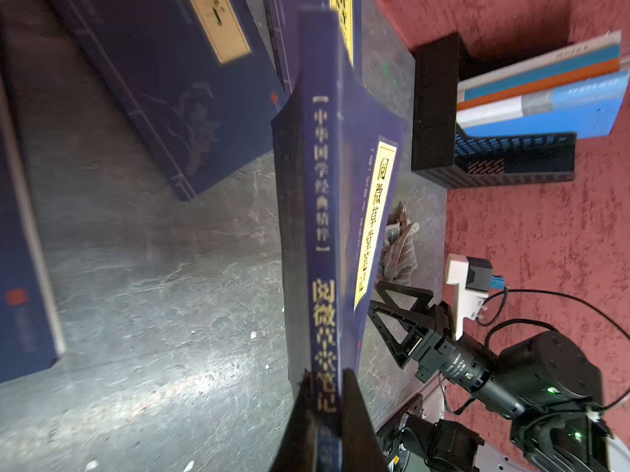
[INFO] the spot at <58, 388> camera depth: 18.5 cm.
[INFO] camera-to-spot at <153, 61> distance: 20.8 cm.
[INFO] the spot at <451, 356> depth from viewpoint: 31.0 cm.
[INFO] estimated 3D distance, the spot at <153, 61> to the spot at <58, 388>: 22.7 cm.
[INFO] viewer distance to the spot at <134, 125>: 20.4 cm.
